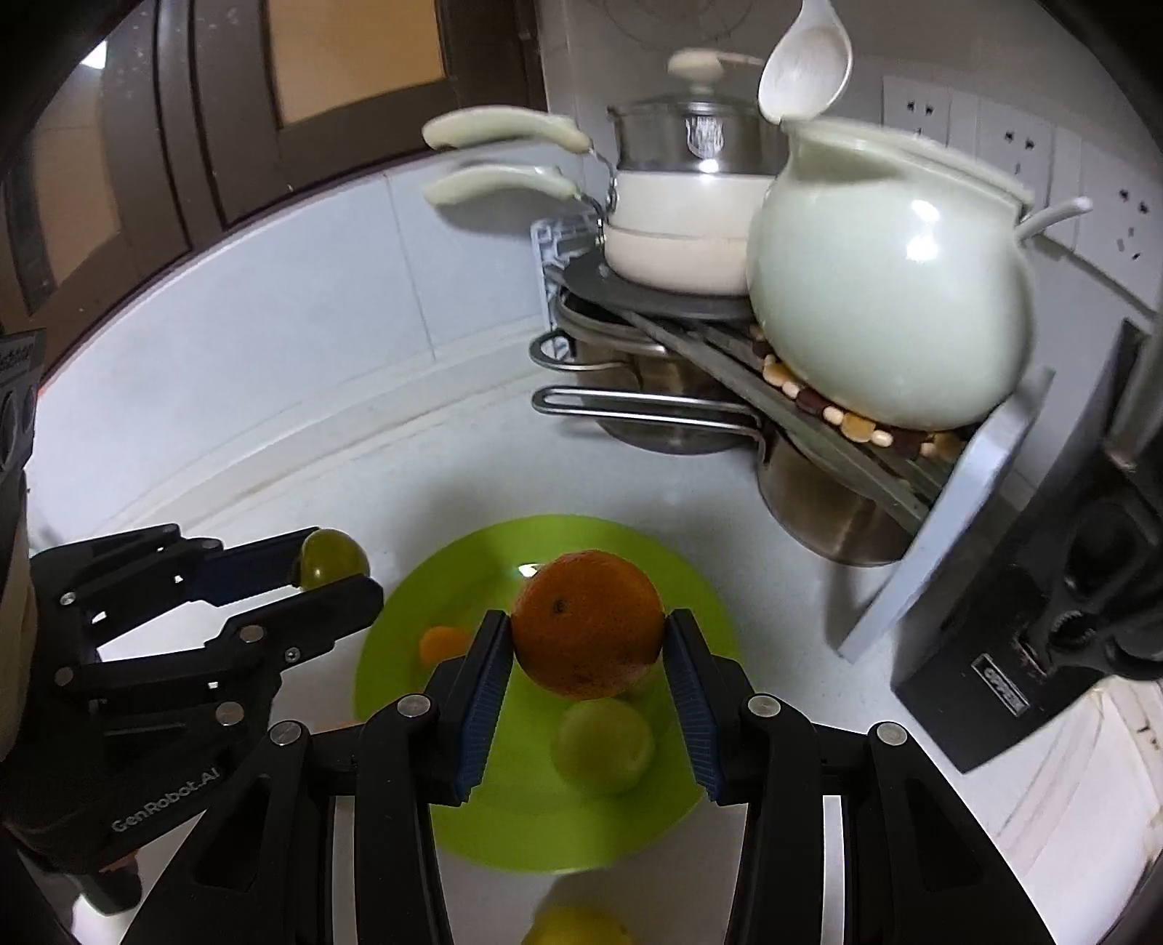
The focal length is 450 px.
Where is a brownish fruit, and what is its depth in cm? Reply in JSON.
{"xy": [587, 618], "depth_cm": 10.4}
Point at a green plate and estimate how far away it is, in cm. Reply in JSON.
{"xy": [522, 818], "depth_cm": 17.7}
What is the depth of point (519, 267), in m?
0.400
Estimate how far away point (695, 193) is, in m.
0.227
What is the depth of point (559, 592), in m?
0.109
